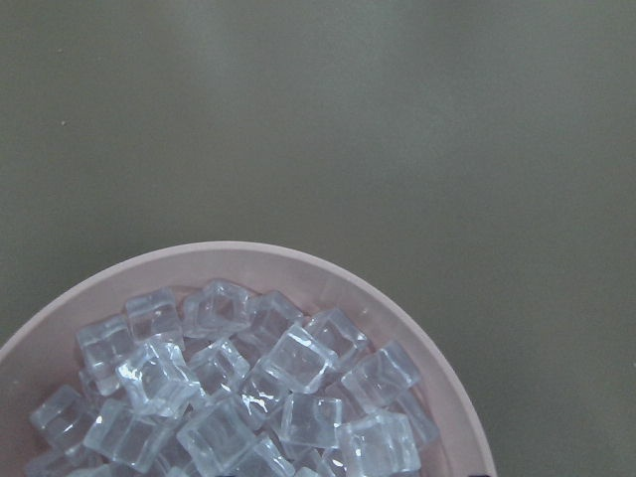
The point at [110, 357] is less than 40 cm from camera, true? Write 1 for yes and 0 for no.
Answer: 1
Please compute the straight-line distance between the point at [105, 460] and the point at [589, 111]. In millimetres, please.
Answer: 360 mm.
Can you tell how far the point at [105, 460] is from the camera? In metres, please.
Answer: 0.193 m.
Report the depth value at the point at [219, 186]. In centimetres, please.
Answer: 29.8 cm.
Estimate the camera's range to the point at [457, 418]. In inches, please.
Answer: 7.0 in.
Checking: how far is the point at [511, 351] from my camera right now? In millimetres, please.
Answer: 278 mm.
